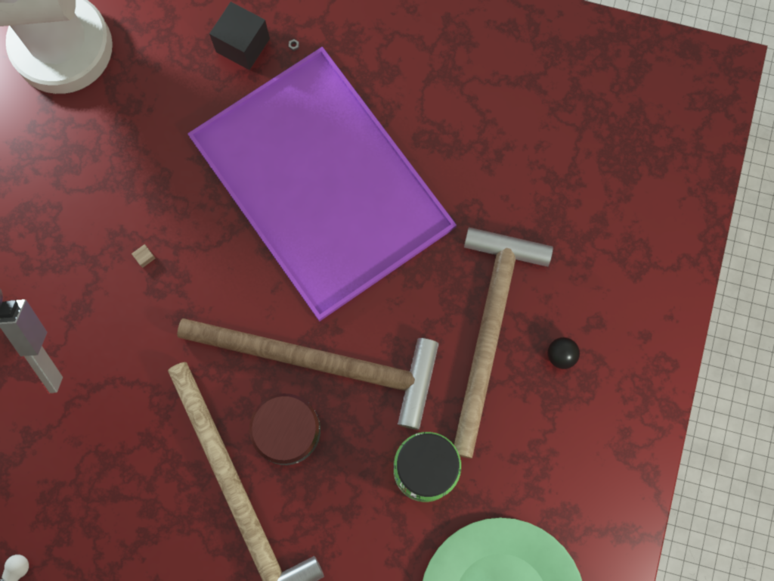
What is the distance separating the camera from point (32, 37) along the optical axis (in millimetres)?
1267

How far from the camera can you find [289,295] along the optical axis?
130.3 cm

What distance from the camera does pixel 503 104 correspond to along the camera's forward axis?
1.361 m

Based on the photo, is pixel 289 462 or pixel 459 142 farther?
pixel 459 142

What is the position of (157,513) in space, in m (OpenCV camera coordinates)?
(-0.280, 0.272, 1.242)

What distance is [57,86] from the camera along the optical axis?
134.1 cm

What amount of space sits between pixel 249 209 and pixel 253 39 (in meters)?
0.223

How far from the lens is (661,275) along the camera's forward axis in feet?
4.289

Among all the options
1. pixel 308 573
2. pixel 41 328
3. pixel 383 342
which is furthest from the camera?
pixel 383 342

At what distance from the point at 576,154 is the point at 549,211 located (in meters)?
0.087

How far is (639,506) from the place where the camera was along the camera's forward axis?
1.242m

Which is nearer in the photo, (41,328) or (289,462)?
(41,328)

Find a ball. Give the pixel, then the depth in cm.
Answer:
[563,352], 124.5 cm

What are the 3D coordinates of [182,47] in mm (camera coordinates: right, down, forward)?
(-278, -331, 1382)

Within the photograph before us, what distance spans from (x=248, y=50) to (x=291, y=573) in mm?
666

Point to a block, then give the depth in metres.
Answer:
(143, 256), 1.302 metres

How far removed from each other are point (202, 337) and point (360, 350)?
0.198m

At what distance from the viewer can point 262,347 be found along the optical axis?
1262 mm

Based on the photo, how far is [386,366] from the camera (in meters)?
1.263
